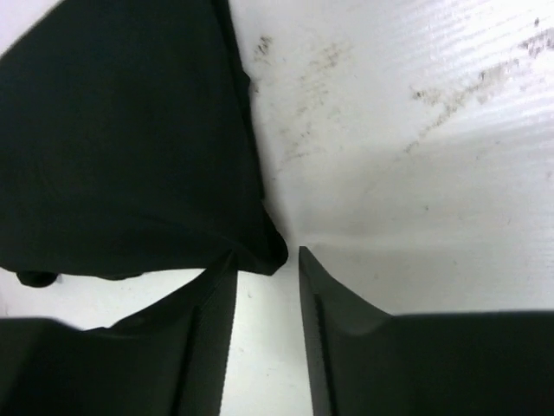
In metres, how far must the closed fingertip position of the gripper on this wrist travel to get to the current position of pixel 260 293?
0.043

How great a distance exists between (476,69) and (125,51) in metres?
0.165

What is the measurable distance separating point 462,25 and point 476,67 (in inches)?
0.54

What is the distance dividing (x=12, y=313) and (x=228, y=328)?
0.417 meters

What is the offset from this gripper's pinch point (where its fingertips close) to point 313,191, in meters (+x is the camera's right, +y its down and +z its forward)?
(0.021, -0.028, 0.002)

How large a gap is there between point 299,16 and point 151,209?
128 millimetres

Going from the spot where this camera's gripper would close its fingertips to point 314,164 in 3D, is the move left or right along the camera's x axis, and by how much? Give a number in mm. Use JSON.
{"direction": "right", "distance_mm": 21}

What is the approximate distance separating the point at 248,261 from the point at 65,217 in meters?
0.161

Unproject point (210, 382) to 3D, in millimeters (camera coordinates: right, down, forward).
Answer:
(-20, 51, 100)

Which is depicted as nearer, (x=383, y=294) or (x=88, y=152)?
(x=383, y=294)

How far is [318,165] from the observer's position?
0.147 meters

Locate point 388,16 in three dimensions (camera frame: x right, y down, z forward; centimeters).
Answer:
(3.8, -6.8, 11.8)

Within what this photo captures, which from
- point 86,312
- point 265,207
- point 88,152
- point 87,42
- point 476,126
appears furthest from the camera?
point 86,312

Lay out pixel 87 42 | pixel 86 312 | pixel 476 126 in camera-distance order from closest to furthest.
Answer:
1. pixel 476 126
2. pixel 87 42
3. pixel 86 312

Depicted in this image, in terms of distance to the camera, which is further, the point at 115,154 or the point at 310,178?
the point at 115,154

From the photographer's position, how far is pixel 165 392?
0.209ft

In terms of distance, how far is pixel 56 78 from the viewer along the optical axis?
8.39 inches

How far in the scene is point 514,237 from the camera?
0.116 metres

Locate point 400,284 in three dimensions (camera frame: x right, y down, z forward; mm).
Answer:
(51, 31, 142)

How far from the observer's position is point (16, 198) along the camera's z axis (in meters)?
0.276

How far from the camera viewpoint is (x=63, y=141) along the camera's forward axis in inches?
8.91

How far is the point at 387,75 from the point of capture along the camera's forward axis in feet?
0.403

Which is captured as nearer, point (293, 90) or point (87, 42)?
point (293, 90)

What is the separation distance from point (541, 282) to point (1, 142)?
13.96 inches

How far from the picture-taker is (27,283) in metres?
0.308

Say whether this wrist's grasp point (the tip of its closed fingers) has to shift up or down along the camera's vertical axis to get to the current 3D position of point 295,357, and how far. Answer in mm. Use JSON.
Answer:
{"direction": "down", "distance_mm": 60}

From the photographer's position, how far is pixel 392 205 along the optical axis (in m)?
0.135
